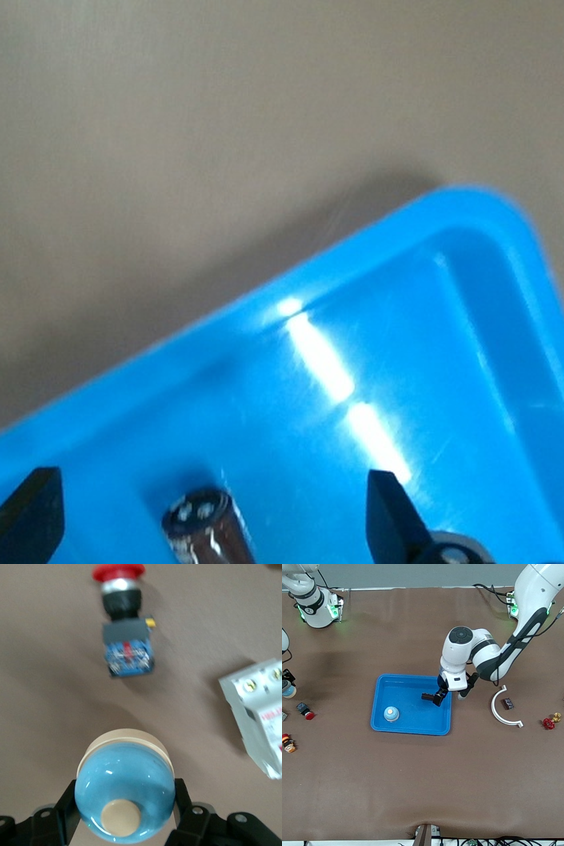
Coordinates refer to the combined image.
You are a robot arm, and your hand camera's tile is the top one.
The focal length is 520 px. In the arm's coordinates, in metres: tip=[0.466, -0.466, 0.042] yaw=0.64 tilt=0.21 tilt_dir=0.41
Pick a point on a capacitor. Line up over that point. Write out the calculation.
Capacitor: at (214, 550)
Where the gripper would land: (197, 441)
Gap right in the picture ~ 0.001 m
Gap up in the picture ~ -0.032 m
Picture right, in the arm's axes = (cos(yaw), sin(yaw)) = (cos(0.64), sin(0.64)) = (0.802, 0.597)
Picture up, in the arm's axes = (-sin(yaw), cos(yaw)) = (-0.597, 0.802)
Move = gap right * picture right + gap up * picture up = 0.001 * (0.802, 0.597) + (-0.032) * (-0.597, 0.802) = (0.020, -0.025) m
Target = tip + move = (0.466, -0.466) + (0.020, -0.025) = (0.486, -0.491) m
Distance to move = sqrt(0.020**2 + (-0.025)**2) = 0.032 m
Already lined up (within 0.02 m)? 0.032 >= 0.02, so no
